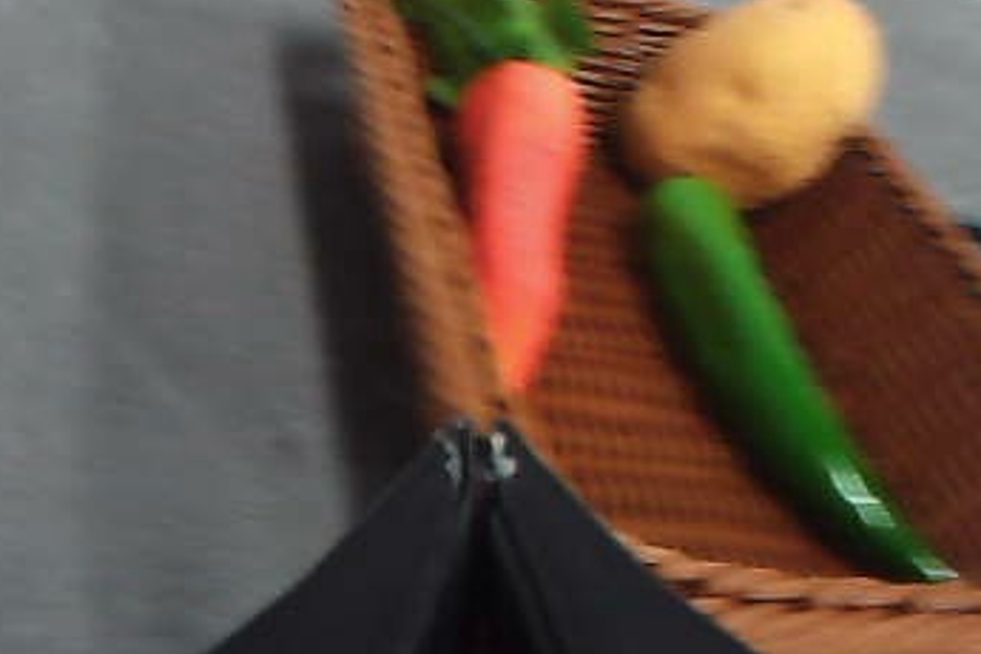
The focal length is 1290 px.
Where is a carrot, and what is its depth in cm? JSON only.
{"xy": [504, 49], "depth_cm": 42.8}
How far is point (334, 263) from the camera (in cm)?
37.3
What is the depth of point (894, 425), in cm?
37.1
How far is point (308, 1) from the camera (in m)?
0.520
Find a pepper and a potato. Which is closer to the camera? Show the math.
Pepper: at (732, 331), depth ≈ 35.5 cm
Potato: at (752, 103), depth ≈ 41.6 cm
Comparison: 35.5 < 41.6
Answer: pepper
